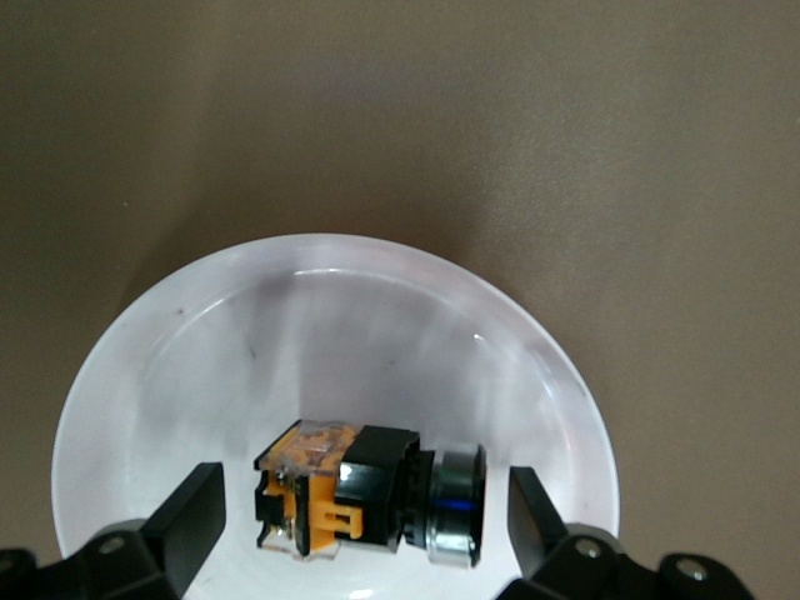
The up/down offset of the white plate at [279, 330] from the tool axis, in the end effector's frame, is 5 centimeters up.
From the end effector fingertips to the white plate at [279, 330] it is 6 centimeters.
